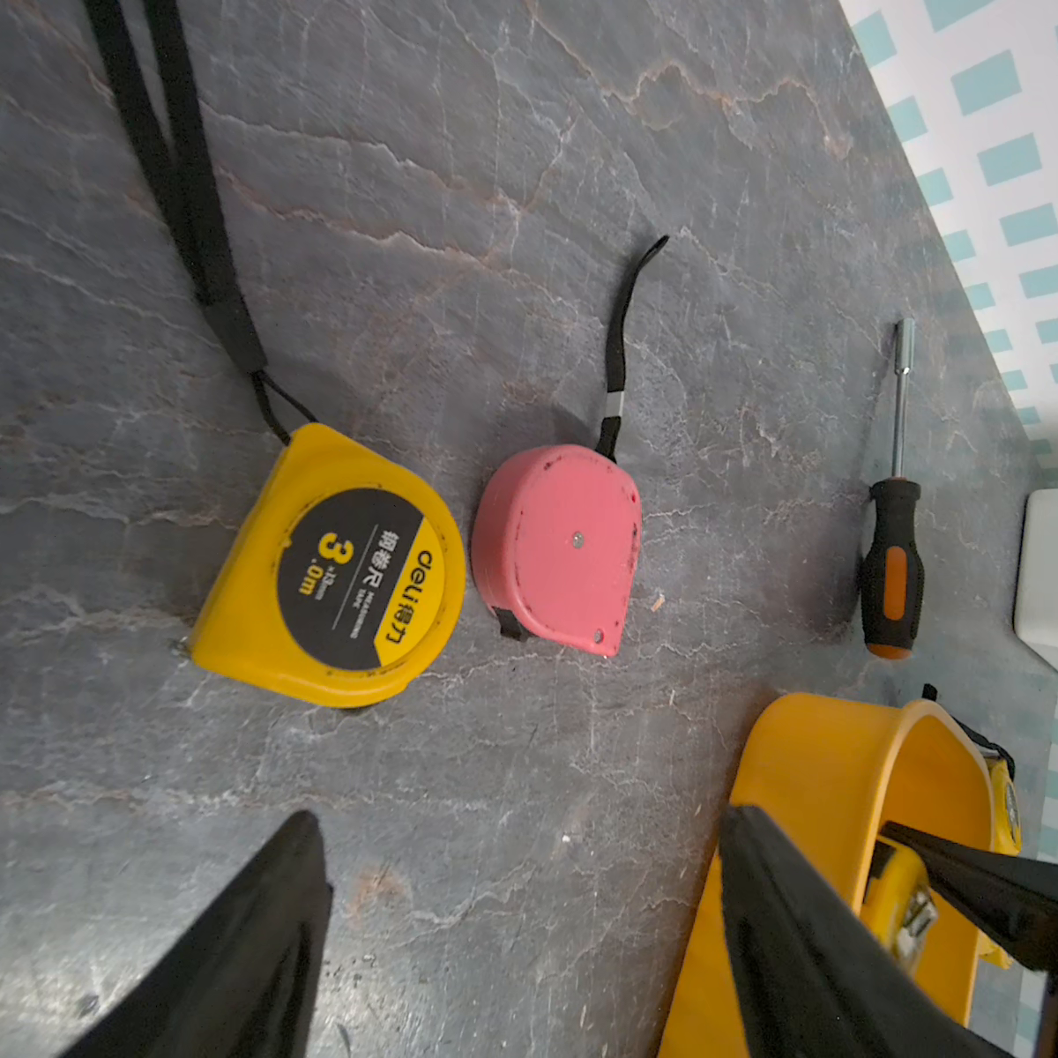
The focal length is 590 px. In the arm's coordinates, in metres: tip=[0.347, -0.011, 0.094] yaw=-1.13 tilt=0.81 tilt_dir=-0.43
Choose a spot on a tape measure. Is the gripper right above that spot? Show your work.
Tape measure: pixel (328, 619)
Going straight down, the gripper lands at: (327, 718)
Error right in the image ≈ -0.011 m
Error up in the image ≈ 0.029 m
Image right, in the arm's axes = (cos(yaw), sin(yaw)) = (cos(-1.13), sin(-1.13)) = (0.427, -0.904)
Image up, in the arm's axes = (-sin(yaw), cos(yaw)) = (0.904, 0.427)
Move = error right · image right + error up · image up = -0.011 · (0.427, -0.904) + 0.029 · (0.904, 0.427) = (0.022, 0.022) m
Target = tip + move = (0.347, -0.011) + (0.022, 0.022) = (0.369, 0.011) m
Length of the move = √(0.022² + 0.022²) = 0.031 m
Lined up (within 0.02 m)? 0.031 ≥ 0.02, so no
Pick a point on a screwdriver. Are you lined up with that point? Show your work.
Screwdriver: pixel (892, 570)
Going straight down, the gripper lands at: (327, 718)
Error right in the image ≈ 0.313 m
Error up in the image ≈ 0.023 m
Image right, in the arm's axes = (cos(yaw), sin(yaw)) = (cos(-1.13), sin(-1.13)) = (0.427, -0.904)
Image up, in the arm's axes = (-sin(yaw), cos(yaw)) = (0.904, 0.427)
Move = error right · image right + error up · image up = 0.313 · (0.427, -0.904) + 0.023 · (0.904, 0.427) = (0.154, -0.273) m
Target = tip + move = (0.347, -0.011) + (0.154, -0.273) = (0.501, -0.284) m
Length of the move = √(0.154² + (-0.273)²) = 0.313 m
Lined up (within 0.02 m)? 0.313 ≥ 0.02, so no
